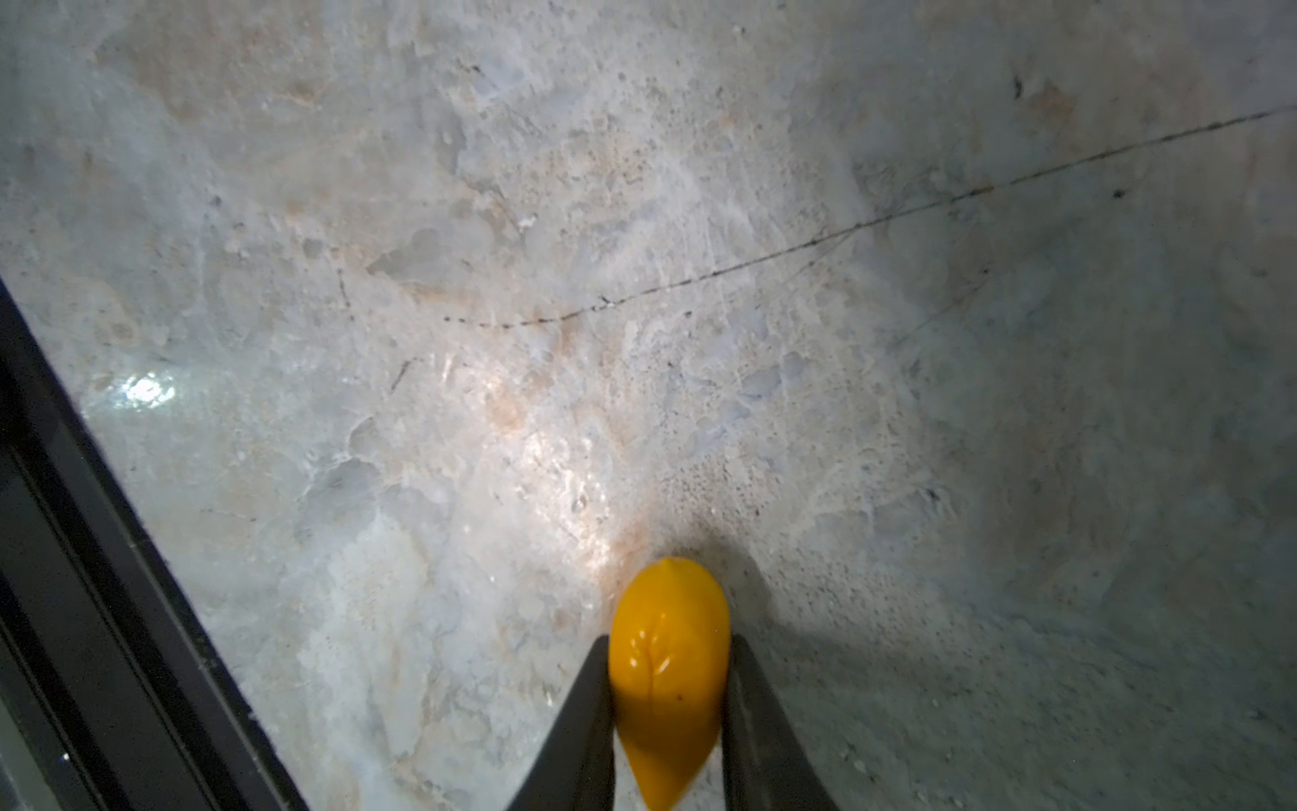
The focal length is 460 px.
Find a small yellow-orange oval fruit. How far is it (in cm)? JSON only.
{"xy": [669, 643], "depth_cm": 7.8}
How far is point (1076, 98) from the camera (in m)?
0.088
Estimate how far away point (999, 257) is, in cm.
9.0
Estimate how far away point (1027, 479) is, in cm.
9.0
